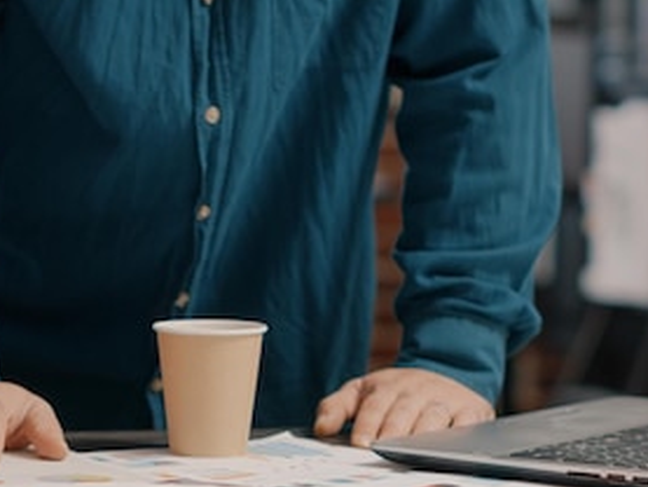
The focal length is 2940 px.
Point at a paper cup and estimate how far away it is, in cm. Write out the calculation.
Position in the image: (209, 382)
Edges: (207, 455), (211, 319)
Size in the image = sqrt((211 - 207)**2 + (455 - 319)**2) = 136 px
True size ~ 8.8 cm
Depth = focal length * true size / size in the image = 2940 * 8.8 / 136 = 190.2 cm
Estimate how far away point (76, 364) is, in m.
2.334
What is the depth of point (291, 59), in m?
2.199
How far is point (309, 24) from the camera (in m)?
2.191
